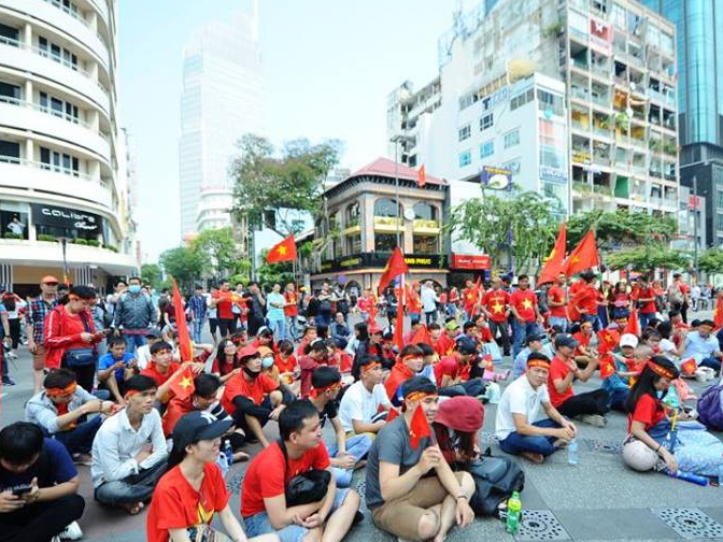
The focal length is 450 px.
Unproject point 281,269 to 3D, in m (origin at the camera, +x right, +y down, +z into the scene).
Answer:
(-7.61, 0.00, 43.31)

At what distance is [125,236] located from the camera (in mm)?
40444

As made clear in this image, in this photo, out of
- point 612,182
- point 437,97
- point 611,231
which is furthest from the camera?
point 437,97

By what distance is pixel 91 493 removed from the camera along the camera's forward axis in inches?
171

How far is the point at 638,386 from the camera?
167 inches

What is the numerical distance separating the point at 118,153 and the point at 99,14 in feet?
40.0

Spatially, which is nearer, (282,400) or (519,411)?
(519,411)

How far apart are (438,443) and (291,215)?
3558 centimetres

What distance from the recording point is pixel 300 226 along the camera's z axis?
129 ft

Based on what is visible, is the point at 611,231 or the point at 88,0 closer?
the point at 88,0

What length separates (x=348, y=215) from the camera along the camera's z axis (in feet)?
130

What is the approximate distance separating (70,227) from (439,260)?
2568 centimetres

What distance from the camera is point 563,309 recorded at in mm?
9957

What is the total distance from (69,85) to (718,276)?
175ft

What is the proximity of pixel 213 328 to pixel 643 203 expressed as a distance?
153 feet

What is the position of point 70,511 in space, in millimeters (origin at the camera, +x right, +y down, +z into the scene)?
(-2211, 1839, 3374)

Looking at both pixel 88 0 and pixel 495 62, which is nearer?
pixel 88 0

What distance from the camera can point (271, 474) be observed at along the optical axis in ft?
9.82

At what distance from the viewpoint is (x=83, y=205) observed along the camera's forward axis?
24597 millimetres

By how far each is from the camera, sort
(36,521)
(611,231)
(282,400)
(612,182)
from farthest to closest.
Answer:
1. (612,182)
2. (611,231)
3. (282,400)
4. (36,521)

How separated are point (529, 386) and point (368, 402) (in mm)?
1774

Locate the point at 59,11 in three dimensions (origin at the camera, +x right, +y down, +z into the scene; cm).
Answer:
(-1520, -1301, 2407)

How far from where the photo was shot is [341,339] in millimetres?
10450
